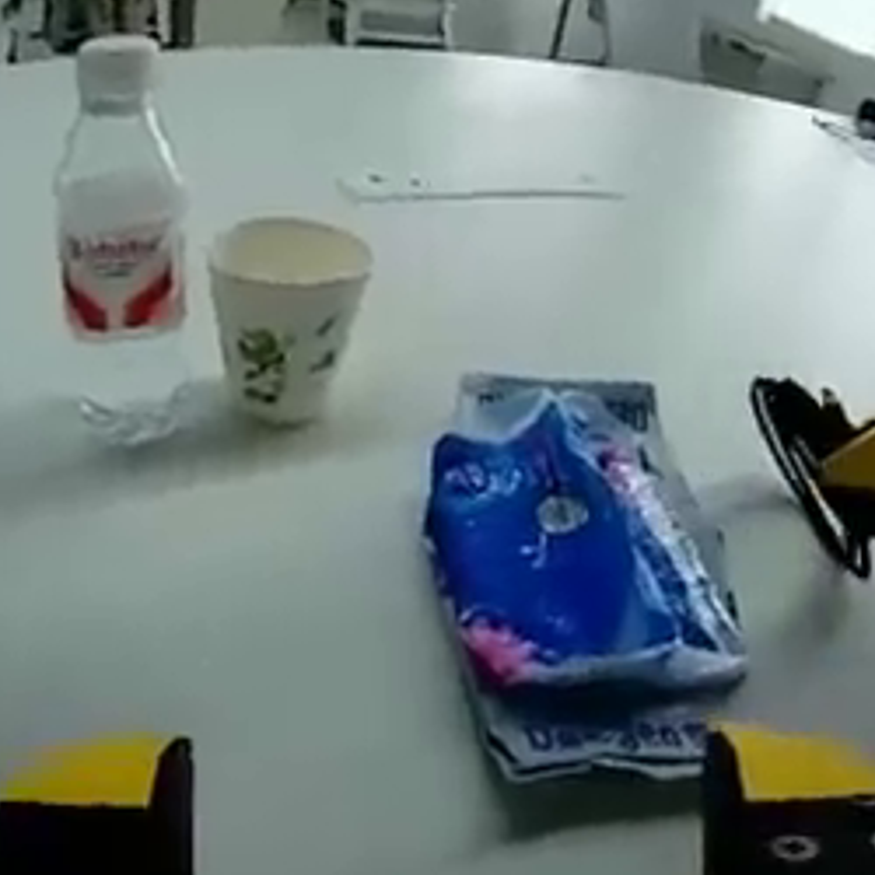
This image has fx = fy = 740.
If paper is unrolled rightward across the image from beyond both, which of the bottle at 120,194 or the paper cup vanishes under it first?
[A] the bottle [B] the paper cup
=> [A]
Which image direction, left or right, takes a centred tool toward the paper cup?
[A] left [B] right
=> [A]
